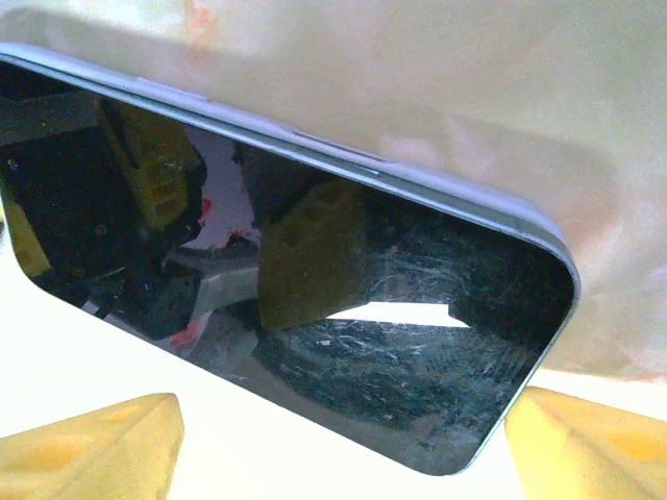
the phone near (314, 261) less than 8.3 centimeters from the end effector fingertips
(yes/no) yes
